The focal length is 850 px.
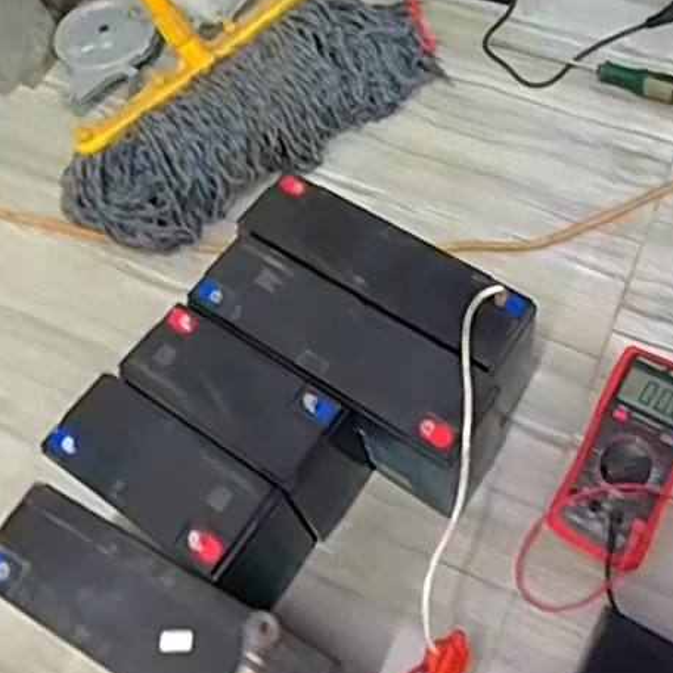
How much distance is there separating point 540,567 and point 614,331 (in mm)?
239

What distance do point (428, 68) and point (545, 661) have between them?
65.4 centimetres

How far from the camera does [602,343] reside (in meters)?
0.829

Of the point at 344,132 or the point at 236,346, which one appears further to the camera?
the point at 344,132

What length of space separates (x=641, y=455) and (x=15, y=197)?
75.0 centimetres

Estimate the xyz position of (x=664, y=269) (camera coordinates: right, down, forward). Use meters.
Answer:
(0.340, -0.068, 0.850)

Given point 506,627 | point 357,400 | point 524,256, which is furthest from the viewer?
point 524,256

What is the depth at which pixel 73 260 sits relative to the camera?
3.190 feet

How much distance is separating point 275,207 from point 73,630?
0.353 m

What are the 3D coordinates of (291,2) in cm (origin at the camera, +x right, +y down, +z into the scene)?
(-5.5, -40.0, 99.7)

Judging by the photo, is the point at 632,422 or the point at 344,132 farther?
the point at 344,132

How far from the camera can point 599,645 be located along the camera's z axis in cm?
63.0

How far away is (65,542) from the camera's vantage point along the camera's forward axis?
65.9 centimetres

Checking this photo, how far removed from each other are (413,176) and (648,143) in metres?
0.270

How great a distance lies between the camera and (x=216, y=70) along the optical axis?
0.969 m

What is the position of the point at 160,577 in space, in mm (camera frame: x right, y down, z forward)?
(-117, 162, 639)

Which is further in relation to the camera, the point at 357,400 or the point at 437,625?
the point at 437,625

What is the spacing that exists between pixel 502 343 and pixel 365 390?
11.3cm

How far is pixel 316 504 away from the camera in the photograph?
2.630ft

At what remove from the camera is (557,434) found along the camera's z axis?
0.802 meters

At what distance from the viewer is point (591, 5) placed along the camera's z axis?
102.5 centimetres

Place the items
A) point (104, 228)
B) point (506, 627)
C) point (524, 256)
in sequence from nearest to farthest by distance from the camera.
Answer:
point (506, 627)
point (524, 256)
point (104, 228)

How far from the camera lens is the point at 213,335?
28.21 inches
